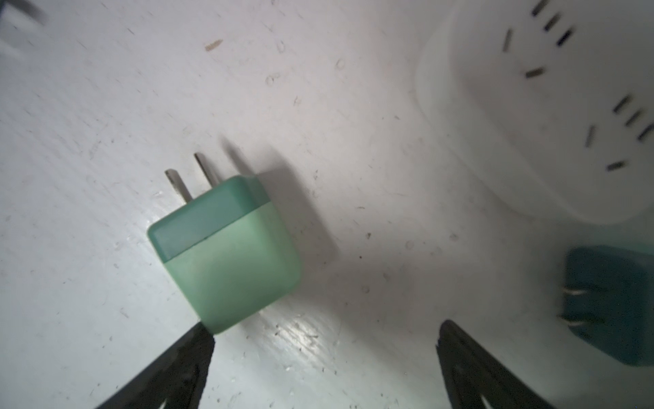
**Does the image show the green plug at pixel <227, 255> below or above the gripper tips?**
above

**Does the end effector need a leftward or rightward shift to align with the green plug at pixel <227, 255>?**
left

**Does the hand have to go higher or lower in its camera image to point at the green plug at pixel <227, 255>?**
up

